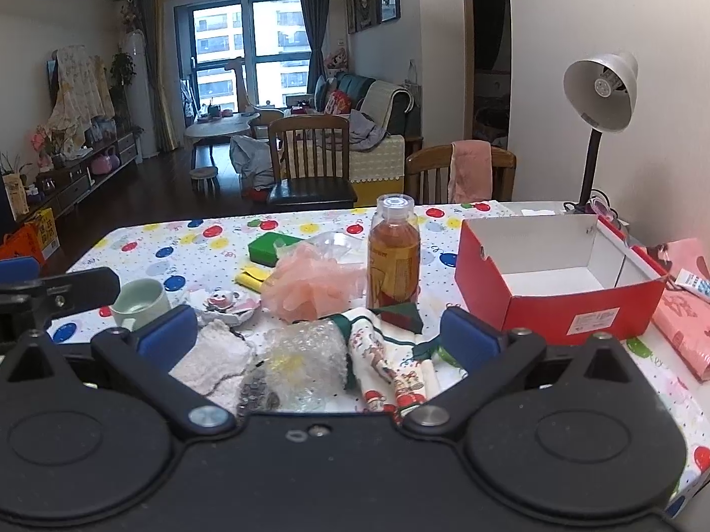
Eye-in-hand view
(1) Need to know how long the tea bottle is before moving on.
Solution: Roughly 13.4 cm.
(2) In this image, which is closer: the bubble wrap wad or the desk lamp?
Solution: It's the bubble wrap wad.
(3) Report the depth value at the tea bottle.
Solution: Estimated at 42.6 cm.
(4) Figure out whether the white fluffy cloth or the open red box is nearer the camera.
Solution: That's the white fluffy cloth.
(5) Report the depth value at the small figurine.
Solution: Around 52.6 cm.
